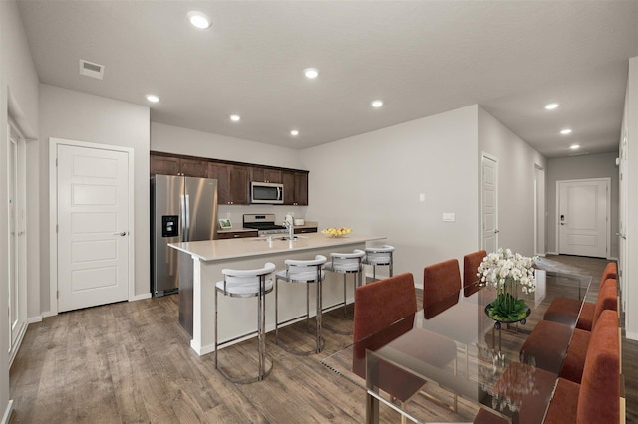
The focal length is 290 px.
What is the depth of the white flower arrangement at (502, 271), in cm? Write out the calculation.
Endpoints: (476, 271), (535, 271)
True span ≈ 33.4 cm
Span in the image = 535 - 476 = 59 px
Depth = focal length * true span / span in the image = 290 * 33.4 / 59 = 164.2 cm
